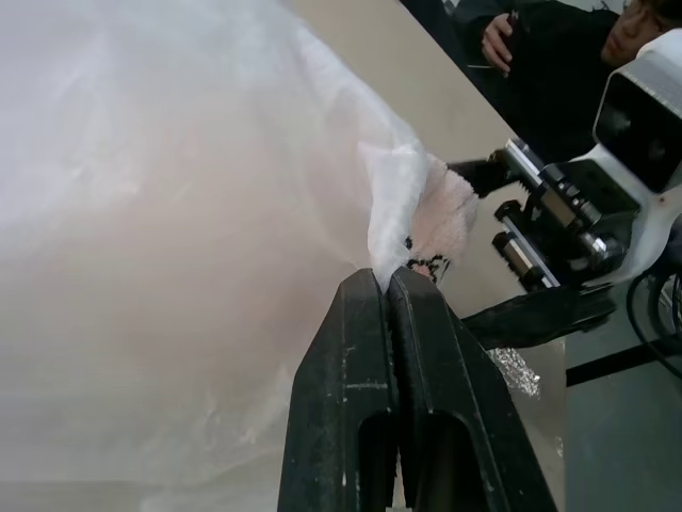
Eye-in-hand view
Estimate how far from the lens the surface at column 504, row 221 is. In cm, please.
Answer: 21.0 centimetres
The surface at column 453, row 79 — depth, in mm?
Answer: 551 millimetres
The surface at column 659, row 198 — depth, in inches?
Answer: 7.1 inches
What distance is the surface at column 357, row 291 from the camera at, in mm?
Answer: 80 millimetres
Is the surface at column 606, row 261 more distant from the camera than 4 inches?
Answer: yes
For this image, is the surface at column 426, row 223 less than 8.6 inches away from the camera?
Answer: yes
